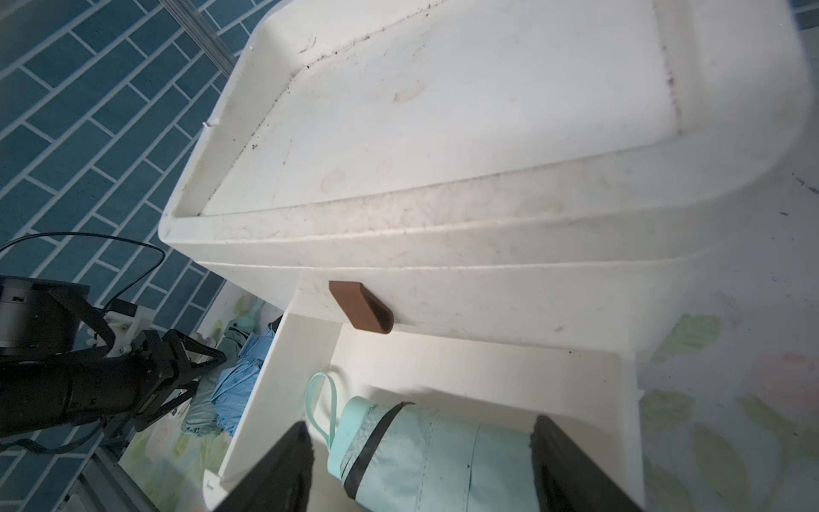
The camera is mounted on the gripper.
How far am I from the mint-green umbrella at 444,461, measured at the fingertips?
1: 0.220 m
2: 0.101 m
2

